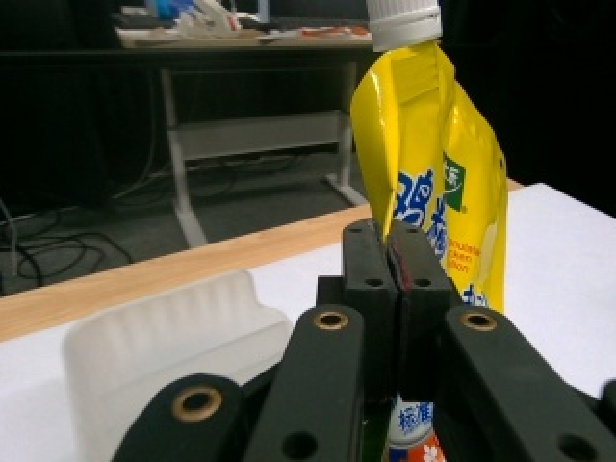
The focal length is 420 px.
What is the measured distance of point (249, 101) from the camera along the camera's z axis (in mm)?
1674

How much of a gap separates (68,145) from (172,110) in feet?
1.292

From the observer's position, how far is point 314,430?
5.0cm

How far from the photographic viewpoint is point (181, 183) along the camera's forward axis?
5.230 feet

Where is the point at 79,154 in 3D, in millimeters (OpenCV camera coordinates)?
(-808, -271, 1544)

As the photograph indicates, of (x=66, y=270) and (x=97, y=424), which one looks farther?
(x=66, y=270)

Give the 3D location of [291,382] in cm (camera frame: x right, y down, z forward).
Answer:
(-0.2, 2.1, 5.8)

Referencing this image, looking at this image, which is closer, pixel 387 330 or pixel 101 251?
pixel 387 330

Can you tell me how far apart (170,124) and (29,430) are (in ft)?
4.362

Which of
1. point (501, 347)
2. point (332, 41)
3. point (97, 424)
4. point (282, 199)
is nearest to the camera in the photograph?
point (501, 347)

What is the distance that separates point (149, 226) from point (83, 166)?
1.005 feet

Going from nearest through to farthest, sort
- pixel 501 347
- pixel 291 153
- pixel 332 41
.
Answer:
pixel 501 347, pixel 332 41, pixel 291 153

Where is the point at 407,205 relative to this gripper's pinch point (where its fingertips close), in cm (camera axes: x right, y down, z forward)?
(1.2, -1.5, 1.3)

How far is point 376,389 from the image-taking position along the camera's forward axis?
0.082 metres

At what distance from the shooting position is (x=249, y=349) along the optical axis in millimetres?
350

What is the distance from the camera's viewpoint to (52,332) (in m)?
0.379

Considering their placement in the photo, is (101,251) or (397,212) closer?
(397,212)

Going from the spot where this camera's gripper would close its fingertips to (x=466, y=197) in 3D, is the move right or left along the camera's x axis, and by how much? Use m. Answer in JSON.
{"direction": "right", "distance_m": 0.043}

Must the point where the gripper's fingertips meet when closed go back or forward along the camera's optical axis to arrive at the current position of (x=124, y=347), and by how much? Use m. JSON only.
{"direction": "forward", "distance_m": 0.178}

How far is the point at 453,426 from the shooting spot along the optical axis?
71 mm

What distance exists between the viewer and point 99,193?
5.336 feet

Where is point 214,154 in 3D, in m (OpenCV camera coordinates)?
(-0.365, -0.300, 1.682)

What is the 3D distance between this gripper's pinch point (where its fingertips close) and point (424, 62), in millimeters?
63

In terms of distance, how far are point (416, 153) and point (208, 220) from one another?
63.21 inches

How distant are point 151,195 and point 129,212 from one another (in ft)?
0.477

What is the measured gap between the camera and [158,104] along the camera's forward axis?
1.588m

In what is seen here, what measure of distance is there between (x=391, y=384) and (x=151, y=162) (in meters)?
1.765
